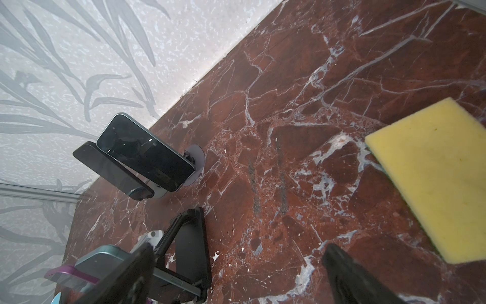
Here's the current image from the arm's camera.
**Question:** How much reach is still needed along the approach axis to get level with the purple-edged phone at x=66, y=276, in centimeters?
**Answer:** The along-axis distance from the fingertips to the purple-edged phone at x=66, y=276 works out to 7.6 centimeters.

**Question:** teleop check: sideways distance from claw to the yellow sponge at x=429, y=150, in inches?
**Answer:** The arm's lateral step to align the jaws with the yellow sponge at x=429, y=150 is 6.8 inches to the right.

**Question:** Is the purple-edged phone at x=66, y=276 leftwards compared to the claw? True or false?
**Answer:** True.

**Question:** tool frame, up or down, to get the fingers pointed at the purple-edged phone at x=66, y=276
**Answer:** To aim directly at the purple-edged phone at x=66, y=276, the end effector must shift, in its own frame, down.

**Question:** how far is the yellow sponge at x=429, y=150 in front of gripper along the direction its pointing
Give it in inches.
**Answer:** The along-axis distance from the fingertips to the yellow sponge at x=429, y=150 works out to 2.9 inches.

